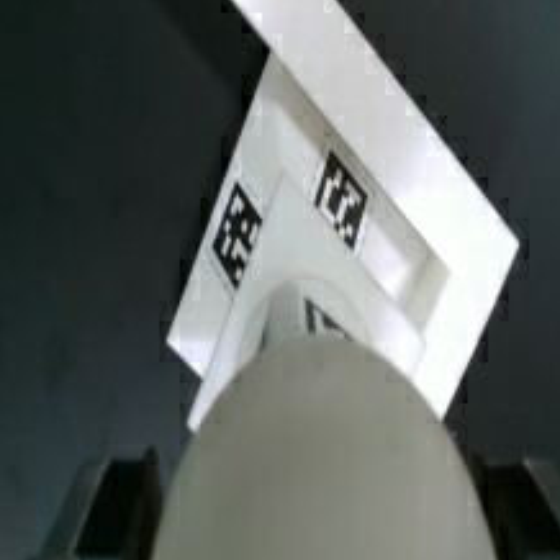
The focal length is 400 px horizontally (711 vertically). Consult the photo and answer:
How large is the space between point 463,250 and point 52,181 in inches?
7.04

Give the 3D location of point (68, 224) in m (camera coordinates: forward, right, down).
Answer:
(0.189, -0.097, -0.014)

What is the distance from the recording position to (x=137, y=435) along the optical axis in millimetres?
205

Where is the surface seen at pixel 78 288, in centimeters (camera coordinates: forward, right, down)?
(19.3, -9.5, 0.2)

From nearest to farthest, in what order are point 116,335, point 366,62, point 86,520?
1. point 86,520
2. point 366,62
3. point 116,335

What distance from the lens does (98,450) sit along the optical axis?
0.21m

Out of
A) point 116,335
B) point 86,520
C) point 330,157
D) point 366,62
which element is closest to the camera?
point 86,520

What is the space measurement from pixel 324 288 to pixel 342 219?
0.173 ft

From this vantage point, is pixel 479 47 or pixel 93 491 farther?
pixel 479 47

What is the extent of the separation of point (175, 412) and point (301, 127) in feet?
0.33

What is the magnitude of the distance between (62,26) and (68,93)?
16 millimetres

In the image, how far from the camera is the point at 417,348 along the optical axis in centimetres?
13.8

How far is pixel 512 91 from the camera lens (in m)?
0.18

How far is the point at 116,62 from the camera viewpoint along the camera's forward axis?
178mm

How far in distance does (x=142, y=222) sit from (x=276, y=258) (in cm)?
8.7

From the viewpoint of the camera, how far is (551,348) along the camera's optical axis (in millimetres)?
199

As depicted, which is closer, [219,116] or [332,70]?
[332,70]

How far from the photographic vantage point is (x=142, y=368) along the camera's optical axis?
0.20 metres

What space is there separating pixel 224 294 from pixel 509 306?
0.450 feet

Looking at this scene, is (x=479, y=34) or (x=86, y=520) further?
(x=479, y=34)

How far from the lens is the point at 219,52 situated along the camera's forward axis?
17.8 centimetres

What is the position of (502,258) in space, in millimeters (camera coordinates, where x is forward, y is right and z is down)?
(162, 89, -5)

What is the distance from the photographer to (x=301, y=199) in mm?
128
